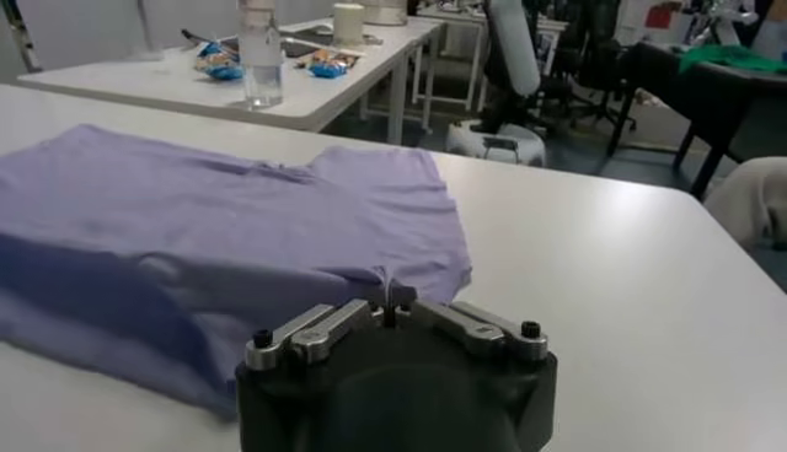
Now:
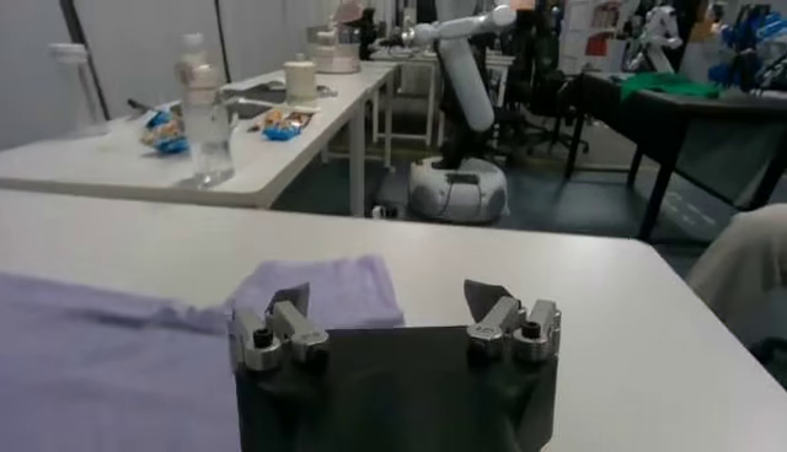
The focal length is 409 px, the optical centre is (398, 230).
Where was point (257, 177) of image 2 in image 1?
[304, 105]
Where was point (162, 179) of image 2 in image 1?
[215, 100]
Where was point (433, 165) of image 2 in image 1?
[471, 127]
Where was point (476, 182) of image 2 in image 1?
[514, 148]
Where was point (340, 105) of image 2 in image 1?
[385, 52]
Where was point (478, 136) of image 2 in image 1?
[521, 102]
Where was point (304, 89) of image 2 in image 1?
[351, 32]
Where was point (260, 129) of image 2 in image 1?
[306, 66]
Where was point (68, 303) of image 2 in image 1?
[135, 188]
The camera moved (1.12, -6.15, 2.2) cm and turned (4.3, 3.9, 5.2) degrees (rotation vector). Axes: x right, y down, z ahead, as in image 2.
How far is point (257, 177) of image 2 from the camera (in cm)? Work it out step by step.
Match in image 1: (304, 105)
Lens distortion: small
Without the rotation = (304, 105) rotated by (-4.3, -3.9, -5.2) degrees = (267, 146)
Parallax in y = 146 − 177 = -31 px
Pixels from centre = 146 − 230 = -84 px
Depth = (focal length × move down − pixels from centre × move ahead) / parallax = (409 × (-6.15) − (-84) × 2.2) / (-31) = (-2515.35 − (-184.8)) / (-31) = -2330.55 / (-31) = 75.2 cm
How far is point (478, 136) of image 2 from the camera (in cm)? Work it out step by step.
Match in image 1: (521, 102)
Lens distortion: small
Without the rotation = (521, 102) rotated by (-4.3, -3.9, -5.2) degrees = (479, 128)
Parallax in y = 128 − 136 = -8 px, too small to triangulate
Depth ≈ 234.6 cm
